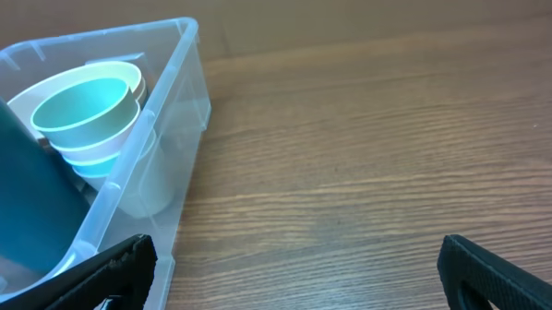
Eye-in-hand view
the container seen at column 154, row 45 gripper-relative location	left by 205 mm, up by 20 mm, forward by 382 mm
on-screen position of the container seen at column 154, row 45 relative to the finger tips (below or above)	above
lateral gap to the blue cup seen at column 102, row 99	left by 201 mm
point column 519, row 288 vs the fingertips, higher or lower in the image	lower
